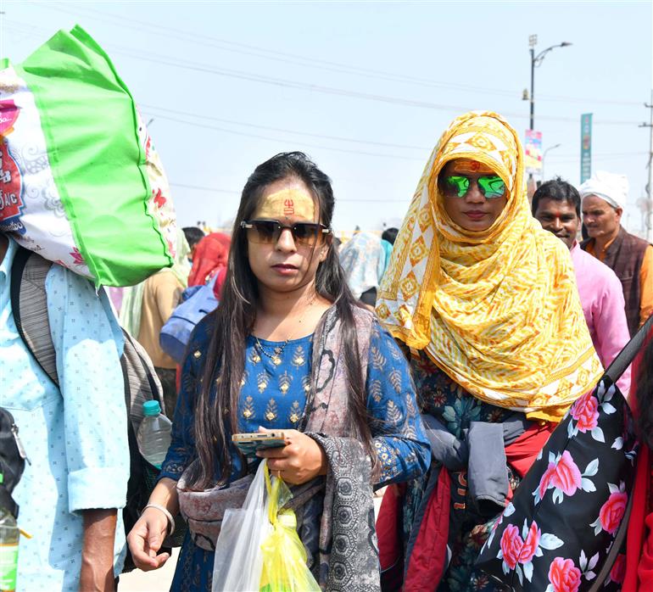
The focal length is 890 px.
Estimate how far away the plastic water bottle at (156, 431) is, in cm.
270.5
